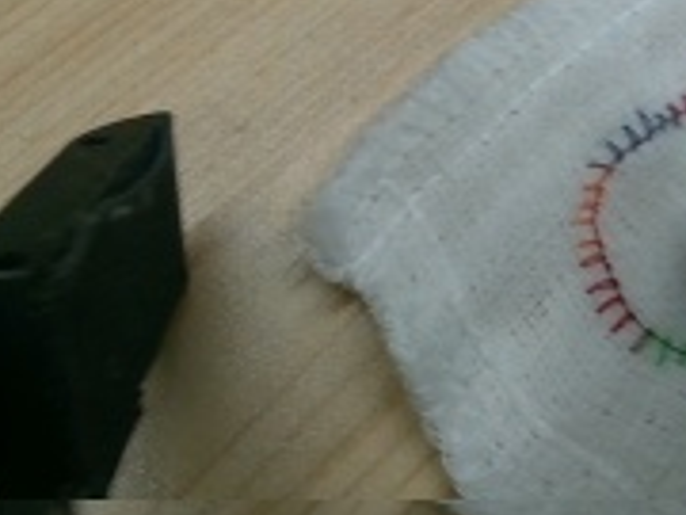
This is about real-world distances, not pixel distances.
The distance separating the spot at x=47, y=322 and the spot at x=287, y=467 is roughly 1.6 inches.
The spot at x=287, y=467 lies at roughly 3.9 inches from the camera.
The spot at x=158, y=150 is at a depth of 3.5 inches.
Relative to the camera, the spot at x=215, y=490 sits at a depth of 3.9 inches.
